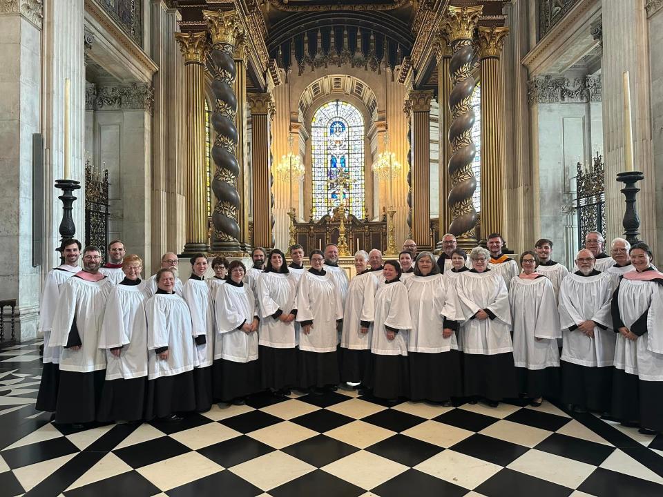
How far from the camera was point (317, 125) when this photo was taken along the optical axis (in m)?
23.6

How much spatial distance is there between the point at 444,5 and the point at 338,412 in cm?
884

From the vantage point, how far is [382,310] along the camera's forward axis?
17.0 ft

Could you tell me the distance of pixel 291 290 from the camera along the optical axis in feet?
18.1

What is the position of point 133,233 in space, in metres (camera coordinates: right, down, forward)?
(-5.32, -0.40, 12.75)

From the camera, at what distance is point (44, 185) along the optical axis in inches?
323

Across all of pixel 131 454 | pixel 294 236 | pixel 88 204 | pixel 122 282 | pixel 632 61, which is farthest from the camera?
pixel 294 236

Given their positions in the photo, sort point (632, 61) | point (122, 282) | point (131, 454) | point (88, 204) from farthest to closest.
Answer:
point (88, 204), point (632, 61), point (122, 282), point (131, 454)

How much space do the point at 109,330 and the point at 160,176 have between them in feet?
32.0

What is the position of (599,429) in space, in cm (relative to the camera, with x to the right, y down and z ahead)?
(236, 159, 418)

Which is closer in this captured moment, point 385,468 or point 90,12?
point 385,468

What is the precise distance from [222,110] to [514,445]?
316 inches

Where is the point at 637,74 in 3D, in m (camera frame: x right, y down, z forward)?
(5.14, -2.93, 7.96)

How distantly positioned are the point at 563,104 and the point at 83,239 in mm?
11493

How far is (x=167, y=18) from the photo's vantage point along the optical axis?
13375mm

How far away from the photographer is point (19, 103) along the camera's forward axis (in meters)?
7.88

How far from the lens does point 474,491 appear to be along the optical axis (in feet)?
10.1

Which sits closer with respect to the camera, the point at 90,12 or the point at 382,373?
the point at 382,373

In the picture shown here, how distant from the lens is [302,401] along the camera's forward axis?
5.03m

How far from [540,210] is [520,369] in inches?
305

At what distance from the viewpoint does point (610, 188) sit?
8539 millimetres

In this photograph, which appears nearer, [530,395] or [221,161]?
[530,395]

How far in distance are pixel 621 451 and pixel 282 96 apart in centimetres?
1946
